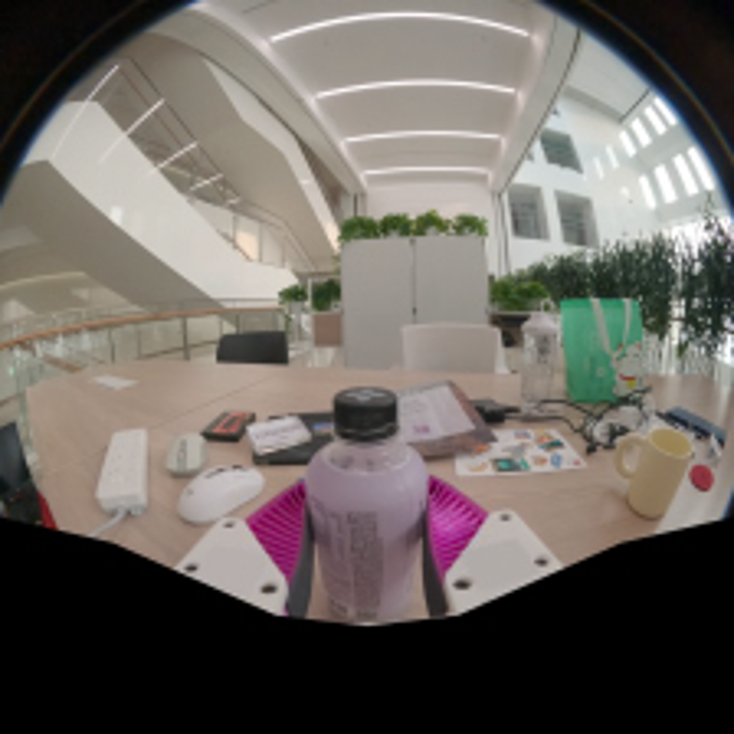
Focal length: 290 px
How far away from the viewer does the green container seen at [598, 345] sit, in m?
0.511 metres.
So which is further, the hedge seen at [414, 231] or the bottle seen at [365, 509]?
The hedge.
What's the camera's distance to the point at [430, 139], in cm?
504.3 centimetres.
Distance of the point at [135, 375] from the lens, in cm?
102.6 centimetres.
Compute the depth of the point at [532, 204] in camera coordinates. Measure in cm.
574.9 centimetres.
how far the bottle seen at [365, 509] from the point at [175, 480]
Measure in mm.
355 millimetres.
